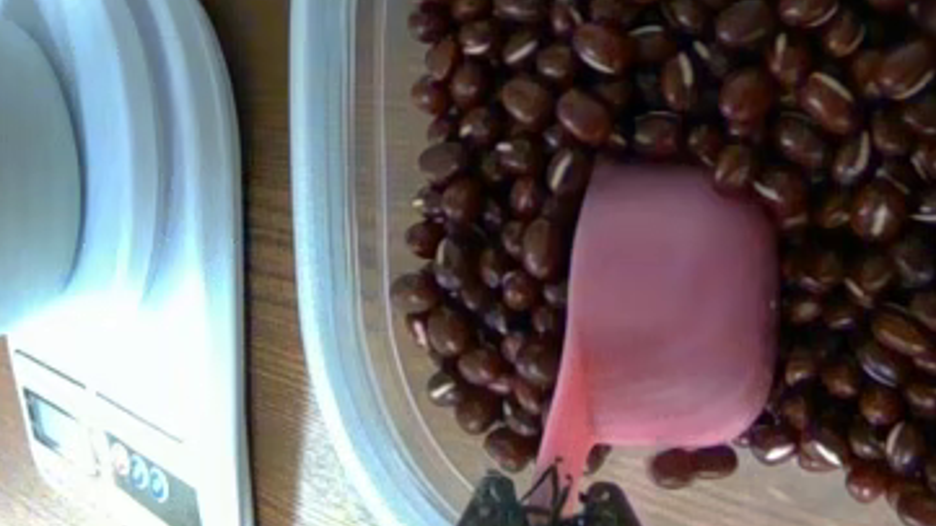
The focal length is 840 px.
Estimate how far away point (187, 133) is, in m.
0.242
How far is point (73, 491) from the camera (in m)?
0.337
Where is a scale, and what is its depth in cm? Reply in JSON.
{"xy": [125, 343], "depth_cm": 27.4}
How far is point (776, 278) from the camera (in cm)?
10.8
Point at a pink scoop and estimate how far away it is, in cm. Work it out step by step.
Position in the image: (667, 345)
Endpoints: (567, 328), (772, 362)
Span in the image = √((772 − 567)² + (362 − 328)²) = 208 px
Physical span ≈ 2.6 cm
Depth = focal length × physical span / span in the image = 840 × 2.6 / 208 = 10.5 cm
